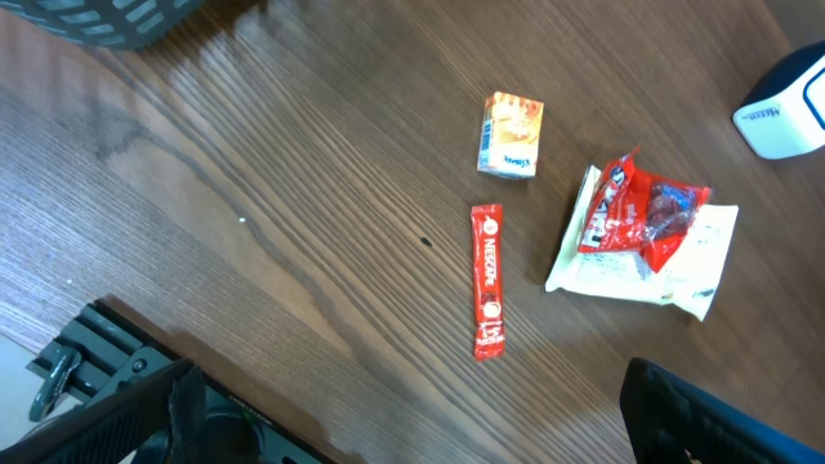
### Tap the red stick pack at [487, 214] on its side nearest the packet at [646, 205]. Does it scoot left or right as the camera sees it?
left

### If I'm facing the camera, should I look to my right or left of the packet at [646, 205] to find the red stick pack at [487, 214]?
right

